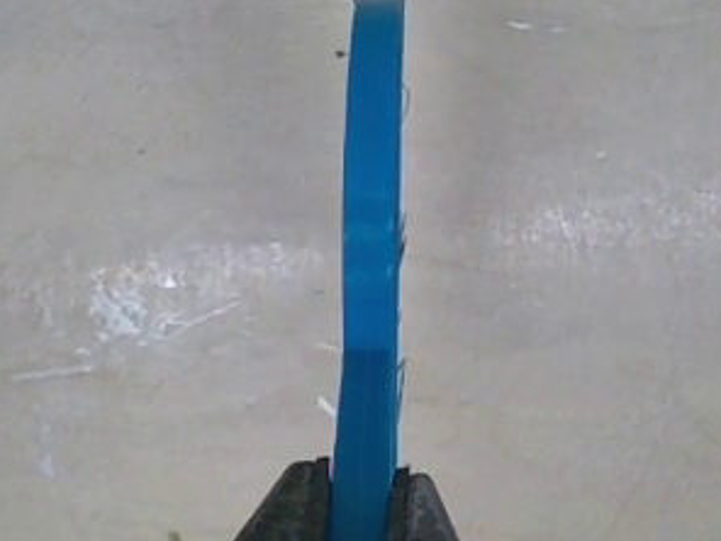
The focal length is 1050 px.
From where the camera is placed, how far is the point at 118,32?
0.281m

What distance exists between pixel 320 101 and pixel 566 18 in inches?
2.70

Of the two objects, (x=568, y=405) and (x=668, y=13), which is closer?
(x=668, y=13)

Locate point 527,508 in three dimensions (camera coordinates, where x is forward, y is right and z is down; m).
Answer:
(0.327, 0.053, 0.075)

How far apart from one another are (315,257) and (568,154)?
0.251 feet

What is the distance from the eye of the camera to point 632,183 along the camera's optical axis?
0.289 metres

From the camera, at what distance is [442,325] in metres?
0.306

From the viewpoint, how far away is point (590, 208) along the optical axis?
11.49 inches

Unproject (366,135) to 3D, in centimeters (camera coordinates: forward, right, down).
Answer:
(17.3, 0.1, -2.2)

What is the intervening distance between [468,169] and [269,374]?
0.281ft

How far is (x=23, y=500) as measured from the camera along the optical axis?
0.333 metres

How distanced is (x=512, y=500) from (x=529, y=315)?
0.209 ft

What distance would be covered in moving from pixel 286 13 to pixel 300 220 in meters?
0.057

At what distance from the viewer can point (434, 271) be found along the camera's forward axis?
30.1 cm

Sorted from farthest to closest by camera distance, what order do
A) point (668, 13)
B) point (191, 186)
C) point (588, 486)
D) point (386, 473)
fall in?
1. point (588, 486)
2. point (191, 186)
3. point (668, 13)
4. point (386, 473)

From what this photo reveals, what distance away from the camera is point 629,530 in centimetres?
32.9

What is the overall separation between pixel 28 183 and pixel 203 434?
0.090 metres

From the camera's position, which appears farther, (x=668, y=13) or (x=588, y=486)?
(x=588, y=486)

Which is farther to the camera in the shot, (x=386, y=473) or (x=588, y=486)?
(x=588, y=486)

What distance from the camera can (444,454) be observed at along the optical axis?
322 mm

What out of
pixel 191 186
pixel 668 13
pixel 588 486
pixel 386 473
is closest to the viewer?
pixel 386 473

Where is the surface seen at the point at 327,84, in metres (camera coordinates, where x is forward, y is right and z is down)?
(0.284, -0.008, -0.050)

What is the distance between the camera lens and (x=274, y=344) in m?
0.311
